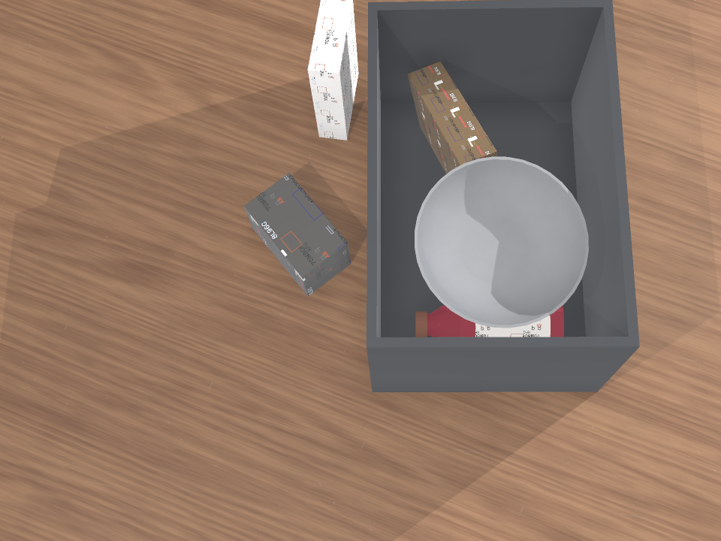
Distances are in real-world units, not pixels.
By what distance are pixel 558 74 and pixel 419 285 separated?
30.2 centimetres

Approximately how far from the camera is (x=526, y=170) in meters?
1.07

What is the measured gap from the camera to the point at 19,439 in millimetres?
1195

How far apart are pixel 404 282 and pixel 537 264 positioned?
203 mm

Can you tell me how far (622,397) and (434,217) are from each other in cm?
32.3

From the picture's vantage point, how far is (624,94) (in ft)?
4.28

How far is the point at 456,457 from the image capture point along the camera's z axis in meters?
1.17

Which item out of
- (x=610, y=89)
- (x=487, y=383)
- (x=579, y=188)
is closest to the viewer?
(x=610, y=89)

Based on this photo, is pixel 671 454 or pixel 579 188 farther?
pixel 579 188

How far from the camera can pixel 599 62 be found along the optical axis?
1.11 meters

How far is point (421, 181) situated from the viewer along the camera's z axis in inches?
50.12

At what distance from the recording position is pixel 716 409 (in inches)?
46.32

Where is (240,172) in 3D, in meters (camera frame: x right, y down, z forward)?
(-0.150, -0.123, 1.289)

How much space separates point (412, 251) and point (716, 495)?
1.454 feet

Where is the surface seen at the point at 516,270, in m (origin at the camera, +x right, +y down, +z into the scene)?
(0.164, 0.000, 1.081)

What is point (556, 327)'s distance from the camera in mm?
1143

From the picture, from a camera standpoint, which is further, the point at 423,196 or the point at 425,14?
the point at 423,196
